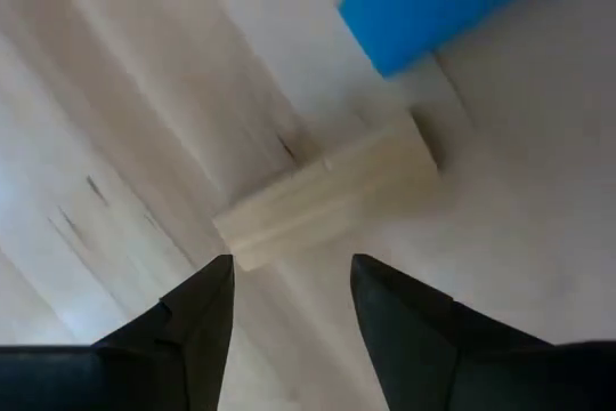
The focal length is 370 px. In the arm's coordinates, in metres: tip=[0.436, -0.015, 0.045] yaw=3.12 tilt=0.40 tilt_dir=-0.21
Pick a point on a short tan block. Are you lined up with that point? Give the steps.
Short tan block: pixel (329, 195)
Going straight down, the gripper lands at: (309, 250)
Offset right in the image ≈ 0.007 m
Offset up in the image ≈ 0.020 m
Image right, in the arm's axes = (cos(yaw), sin(yaw)) = (cos(3.12), sin(3.12)) = (-1.000, 0.022)
Image up, in the arm's axes = (-sin(yaw), cos(yaw)) = (-0.022, -1.000)
Move = offset right · image right + offset up · image up = 0.007 · (-1.000, 0.022) + 0.020 · (-0.022, -1.000) = (-0.007, -0.020) m
Goal = tip + move = (0.436, -0.015) + (-0.007, -0.020) = (0.429, -0.035) m
Distance to move = √((-0.007)² + (-0.020)²) = 0.021 m
Lined up (within 0.02 m)? 0.021 ≥ 0.02, so no
